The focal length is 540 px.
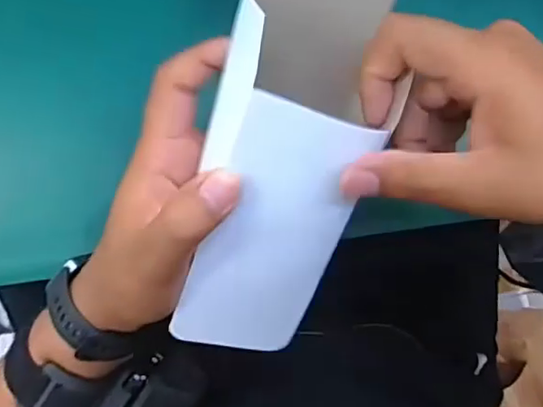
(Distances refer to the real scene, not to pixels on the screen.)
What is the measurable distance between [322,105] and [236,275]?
0.09 metres

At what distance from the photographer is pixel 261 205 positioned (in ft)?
0.80

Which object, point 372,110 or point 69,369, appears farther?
point 69,369

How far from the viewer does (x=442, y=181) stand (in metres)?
0.21

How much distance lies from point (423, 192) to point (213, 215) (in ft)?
0.28

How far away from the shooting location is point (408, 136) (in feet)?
0.80

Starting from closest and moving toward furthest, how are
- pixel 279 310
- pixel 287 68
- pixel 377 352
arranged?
pixel 287 68 < pixel 279 310 < pixel 377 352

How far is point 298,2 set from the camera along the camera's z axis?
0.23m

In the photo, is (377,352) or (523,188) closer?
(523,188)

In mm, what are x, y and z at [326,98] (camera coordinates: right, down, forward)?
(27, -50, 252)

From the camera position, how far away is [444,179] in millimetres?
209

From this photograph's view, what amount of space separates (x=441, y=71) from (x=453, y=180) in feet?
0.14

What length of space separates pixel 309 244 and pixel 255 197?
1.52 inches

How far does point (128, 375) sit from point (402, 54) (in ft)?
0.77

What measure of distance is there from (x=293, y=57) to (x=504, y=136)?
0.10 metres

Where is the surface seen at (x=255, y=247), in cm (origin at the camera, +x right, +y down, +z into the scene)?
(-0.6, 1.9, 26.0)

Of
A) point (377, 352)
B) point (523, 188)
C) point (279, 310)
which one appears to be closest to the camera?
point (523, 188)

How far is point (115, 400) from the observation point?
0.33m

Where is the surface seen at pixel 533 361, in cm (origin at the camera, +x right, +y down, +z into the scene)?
(49.2, 29.2, 99.0)

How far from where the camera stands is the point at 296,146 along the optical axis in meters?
0.23

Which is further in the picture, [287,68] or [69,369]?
[69,369]

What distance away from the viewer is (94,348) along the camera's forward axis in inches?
11.40

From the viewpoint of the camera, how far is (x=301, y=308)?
287 millimetres
